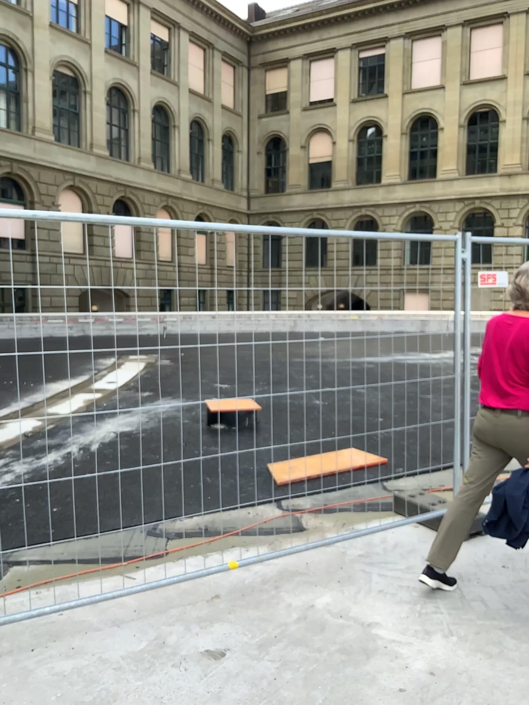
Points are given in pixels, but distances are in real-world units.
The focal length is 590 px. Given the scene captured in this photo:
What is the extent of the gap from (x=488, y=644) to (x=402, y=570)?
0.78 metres

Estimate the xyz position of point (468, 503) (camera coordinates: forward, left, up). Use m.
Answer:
(3.06, -1.05, -0.79)

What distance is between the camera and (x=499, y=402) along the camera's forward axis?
10.1 feet

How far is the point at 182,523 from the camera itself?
13.3 ft

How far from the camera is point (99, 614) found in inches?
116

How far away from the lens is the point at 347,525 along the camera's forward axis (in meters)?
4.07

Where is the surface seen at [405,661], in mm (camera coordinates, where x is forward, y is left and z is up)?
(2553, -601, -1339)

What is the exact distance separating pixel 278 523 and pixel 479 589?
143 cm

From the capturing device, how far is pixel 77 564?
3.52 m

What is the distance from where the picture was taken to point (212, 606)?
3.02 m

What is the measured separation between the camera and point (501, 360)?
3072mm

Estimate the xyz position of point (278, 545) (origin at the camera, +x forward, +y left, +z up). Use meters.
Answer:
(3.77, -0.08, -1.24)

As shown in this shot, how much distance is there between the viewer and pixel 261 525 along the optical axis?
4074mm

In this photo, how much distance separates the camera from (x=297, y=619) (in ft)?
9.49

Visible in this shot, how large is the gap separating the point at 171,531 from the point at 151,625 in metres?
1.09
